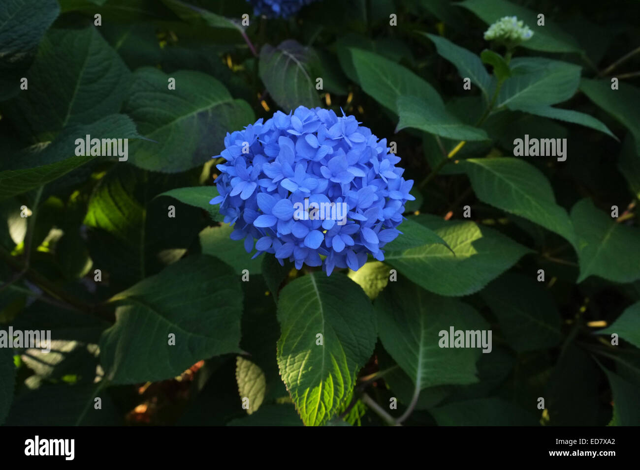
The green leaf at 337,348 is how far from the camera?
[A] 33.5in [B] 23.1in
B
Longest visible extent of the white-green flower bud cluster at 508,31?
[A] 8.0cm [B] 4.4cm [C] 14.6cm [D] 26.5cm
B
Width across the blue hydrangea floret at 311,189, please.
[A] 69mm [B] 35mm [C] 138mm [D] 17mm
C
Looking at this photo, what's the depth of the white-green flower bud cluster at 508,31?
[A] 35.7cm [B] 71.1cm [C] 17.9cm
B
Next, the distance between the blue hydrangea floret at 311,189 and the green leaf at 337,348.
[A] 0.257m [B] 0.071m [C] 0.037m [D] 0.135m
D
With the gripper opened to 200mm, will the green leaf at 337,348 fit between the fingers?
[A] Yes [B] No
A
